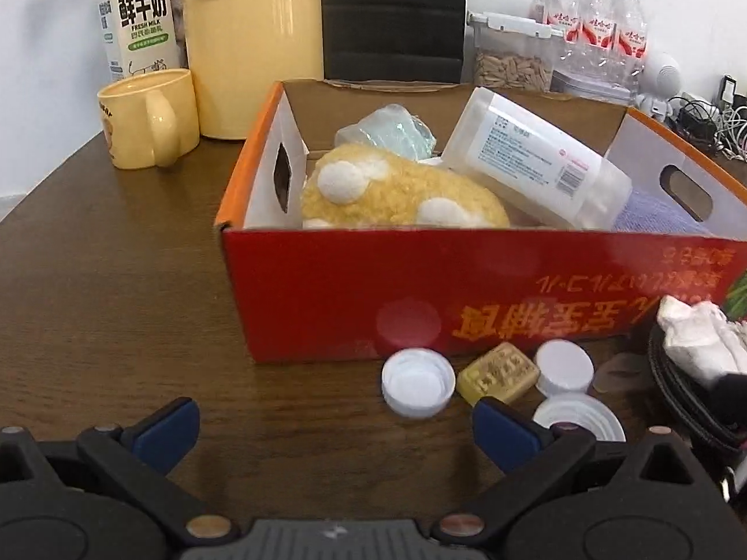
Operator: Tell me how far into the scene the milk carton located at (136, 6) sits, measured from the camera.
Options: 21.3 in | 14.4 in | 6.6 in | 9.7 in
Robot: 14.4 in
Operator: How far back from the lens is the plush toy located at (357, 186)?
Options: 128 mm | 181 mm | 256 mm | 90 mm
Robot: 181 mm
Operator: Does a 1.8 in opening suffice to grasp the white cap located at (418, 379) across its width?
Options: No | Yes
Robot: Yes
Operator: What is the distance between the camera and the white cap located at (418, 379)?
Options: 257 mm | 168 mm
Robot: 168 mm
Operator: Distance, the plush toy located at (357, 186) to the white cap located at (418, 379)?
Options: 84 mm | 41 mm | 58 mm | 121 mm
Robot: 84 mm
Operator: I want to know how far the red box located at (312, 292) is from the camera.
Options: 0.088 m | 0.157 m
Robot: 0.157 m
